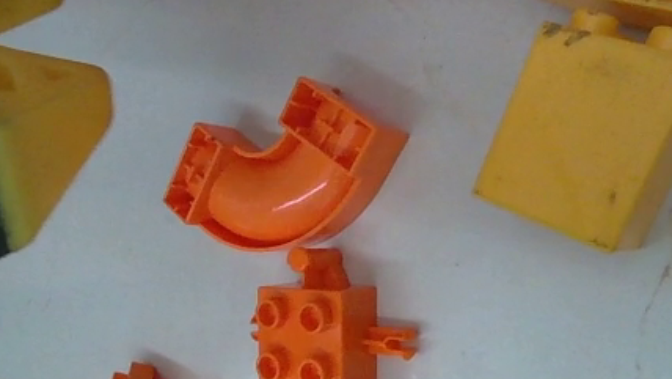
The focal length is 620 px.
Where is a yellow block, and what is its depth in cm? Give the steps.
Position in the image: (602, 123)
Endpoints: (557, 229), (635, 43)
Apparent span = √((635 − 557)² + (229 − 43)²) = 202 px
Physical span ≈ 3.7 cm
Depth = focal length × physical span ÷ apparent span = 620 × 3.7 ÷ 202 = 11.4 cm
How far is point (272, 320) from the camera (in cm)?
18.7
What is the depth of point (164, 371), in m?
0.249
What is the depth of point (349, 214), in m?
0.185
